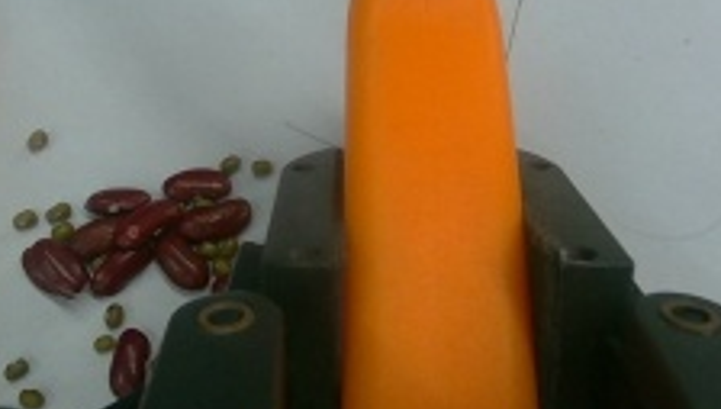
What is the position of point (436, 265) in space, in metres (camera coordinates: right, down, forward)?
(0.009, 0.007, 0.084)

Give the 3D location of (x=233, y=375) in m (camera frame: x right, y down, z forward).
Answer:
(-0.011, 0.015, 0.063)

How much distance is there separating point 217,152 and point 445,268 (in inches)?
4.22

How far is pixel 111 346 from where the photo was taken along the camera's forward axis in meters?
0.158

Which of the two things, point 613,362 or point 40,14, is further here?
point 40,14

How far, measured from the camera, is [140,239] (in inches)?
6.39

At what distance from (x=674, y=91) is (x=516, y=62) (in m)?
0.046

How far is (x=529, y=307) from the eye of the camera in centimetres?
8.3

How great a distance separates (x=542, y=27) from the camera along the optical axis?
0.204 m

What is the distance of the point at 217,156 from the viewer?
17.8cm

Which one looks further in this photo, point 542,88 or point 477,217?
point 542,88

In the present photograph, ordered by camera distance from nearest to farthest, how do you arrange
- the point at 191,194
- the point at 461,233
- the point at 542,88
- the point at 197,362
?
the point at 197,362 → the point at 461,233 → the point at 191,194 → the point at 542,88

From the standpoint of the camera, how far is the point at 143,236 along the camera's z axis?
163 millimetres

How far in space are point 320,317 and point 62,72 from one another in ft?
0.449

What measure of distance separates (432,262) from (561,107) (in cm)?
12.4

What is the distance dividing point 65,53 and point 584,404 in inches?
6.34

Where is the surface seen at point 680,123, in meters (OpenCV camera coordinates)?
(0.090, -0.023, 0.196)

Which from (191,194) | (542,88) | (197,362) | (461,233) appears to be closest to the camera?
(197,362)

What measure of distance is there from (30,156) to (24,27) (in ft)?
0.130

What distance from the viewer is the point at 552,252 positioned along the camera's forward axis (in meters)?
0.078

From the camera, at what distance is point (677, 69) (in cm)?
20.3

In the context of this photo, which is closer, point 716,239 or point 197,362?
point 197,362

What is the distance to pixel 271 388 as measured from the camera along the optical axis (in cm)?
6.2
